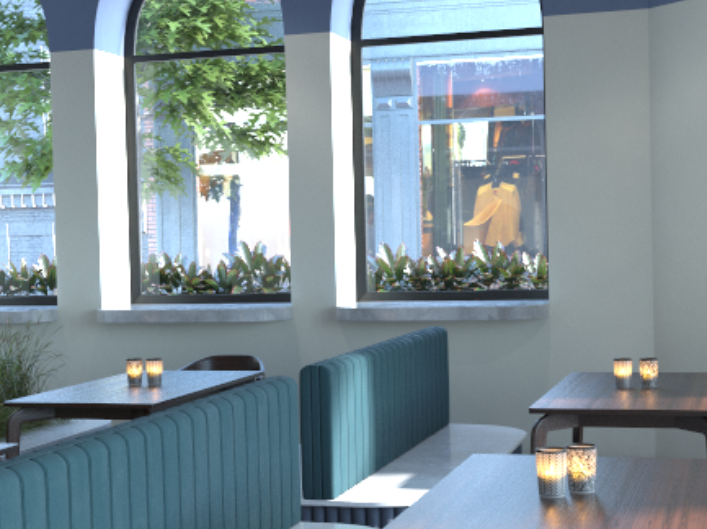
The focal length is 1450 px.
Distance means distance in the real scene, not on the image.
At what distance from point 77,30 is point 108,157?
849mm

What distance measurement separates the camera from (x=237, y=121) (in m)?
9.60

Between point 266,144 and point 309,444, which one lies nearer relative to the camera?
point 309,444

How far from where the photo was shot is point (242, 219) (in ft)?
31.5

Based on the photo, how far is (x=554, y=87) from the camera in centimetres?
857

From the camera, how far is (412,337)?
266 inches

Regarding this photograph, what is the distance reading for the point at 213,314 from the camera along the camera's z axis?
8.83 m

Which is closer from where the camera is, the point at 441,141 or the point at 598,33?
the point at 598,33

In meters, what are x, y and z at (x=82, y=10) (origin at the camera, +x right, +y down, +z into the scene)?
(-1.76, -1.65, 9.33)

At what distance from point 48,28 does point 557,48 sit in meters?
3.31

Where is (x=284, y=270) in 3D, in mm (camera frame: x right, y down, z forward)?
(-455, 38, 9544)

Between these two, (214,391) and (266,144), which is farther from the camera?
(266,144)

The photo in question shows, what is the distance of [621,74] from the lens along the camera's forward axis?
27.8ft

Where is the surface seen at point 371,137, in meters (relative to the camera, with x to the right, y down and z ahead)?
(0.11, -0.81, 9.37)

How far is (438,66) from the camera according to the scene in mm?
9244

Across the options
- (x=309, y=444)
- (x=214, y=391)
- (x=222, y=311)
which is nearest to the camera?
(x=309, y=444)

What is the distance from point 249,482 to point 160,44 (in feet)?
19.1

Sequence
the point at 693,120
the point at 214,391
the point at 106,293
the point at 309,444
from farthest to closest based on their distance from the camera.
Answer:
the point at 106,293 → the point at 693,120 → the point at 214,391 → the point at 309,444

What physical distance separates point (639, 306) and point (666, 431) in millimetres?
735

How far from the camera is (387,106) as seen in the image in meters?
9.33

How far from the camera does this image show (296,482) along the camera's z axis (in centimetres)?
487

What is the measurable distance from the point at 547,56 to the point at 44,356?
3.77m

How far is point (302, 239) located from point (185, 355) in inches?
42.6
